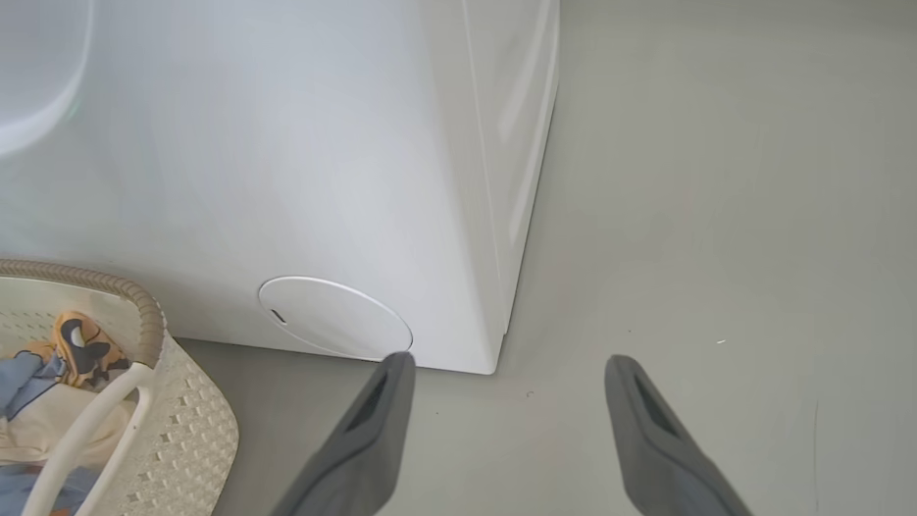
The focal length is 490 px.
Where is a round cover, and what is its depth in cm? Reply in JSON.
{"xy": [336, 317], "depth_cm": 33.4}
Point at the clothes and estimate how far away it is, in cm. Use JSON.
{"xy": [15, 427], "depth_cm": 31.3}
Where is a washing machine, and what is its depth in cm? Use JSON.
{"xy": [258, 132], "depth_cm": 20.8}
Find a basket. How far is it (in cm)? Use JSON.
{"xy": [180, 445], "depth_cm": 30.8}
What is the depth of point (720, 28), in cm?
65.0
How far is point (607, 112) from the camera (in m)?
0.572
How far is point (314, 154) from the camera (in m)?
0.214
